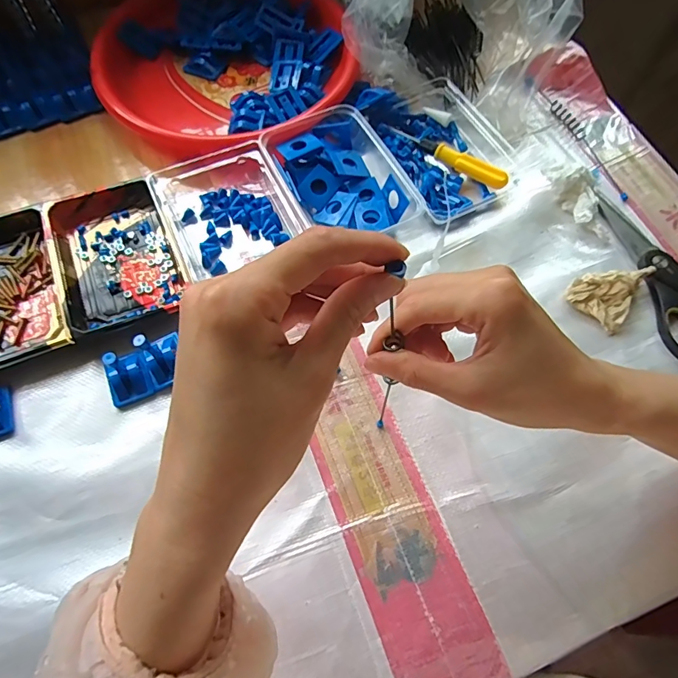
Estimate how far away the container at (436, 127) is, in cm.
48.3
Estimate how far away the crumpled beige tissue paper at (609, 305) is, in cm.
41.2
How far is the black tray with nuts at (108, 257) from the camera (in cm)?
43.4
